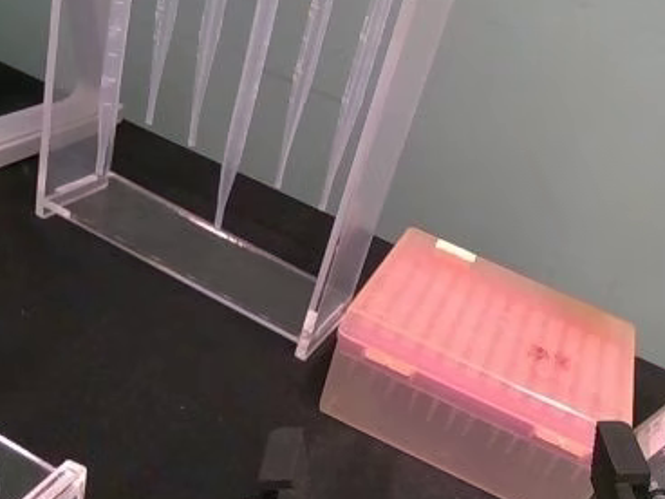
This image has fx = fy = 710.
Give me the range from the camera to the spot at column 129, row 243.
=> roughly 13.8in
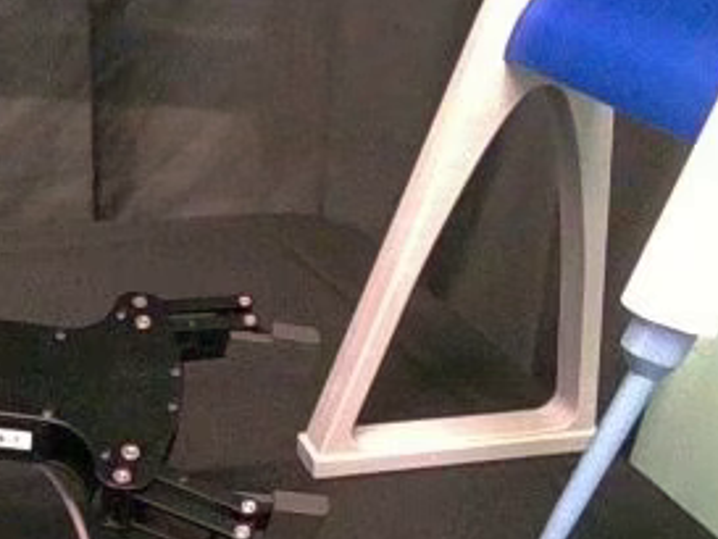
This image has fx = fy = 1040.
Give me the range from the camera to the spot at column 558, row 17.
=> roughly 17.0in
